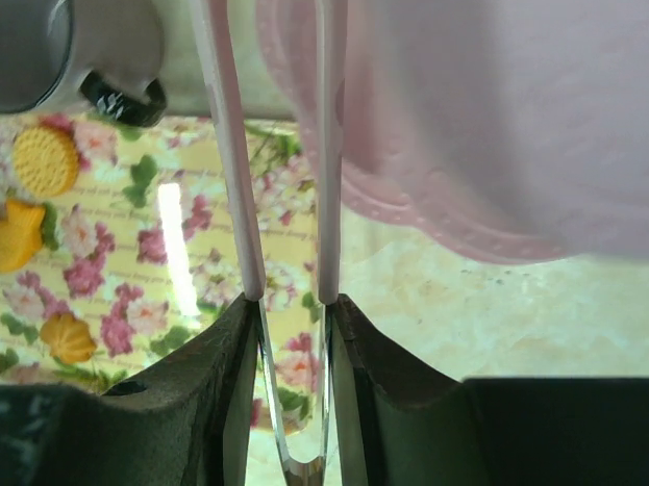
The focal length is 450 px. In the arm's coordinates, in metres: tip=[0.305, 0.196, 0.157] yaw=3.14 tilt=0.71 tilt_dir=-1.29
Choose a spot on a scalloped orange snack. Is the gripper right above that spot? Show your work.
Scalloped orange snack: pixel (68, 338)
Going straight down, the gripper lands at: (353, 230)
Offset right in the image ≈ -0.213 m
Offset up in the image ≈ -0.090 m
Image right, in the arm's axes = (cos(yaw), sin(yaw)) = (cos(3.14), sin(3.14)) = (-1.000, 0.002)
Image up, in the arm's axes = (-sin(yaw), cos(yaw)) = (-0.002, -1.000)
Move = offset right · image right + offset up · image up = -0.213 · (-1.000, 0.002) + (-0.090) · (-0.002, -1.000) = (0.213, 0.090) m
New position = tip + move = (0.305, 0.196) + (0.213, 0.090) = (0.518, 0.286) m
Length of the move = √(0.213² + 0.090²) = 0.231 m
Lined up (within 0.02 m)? 0.231 ≥ 0.02, so no
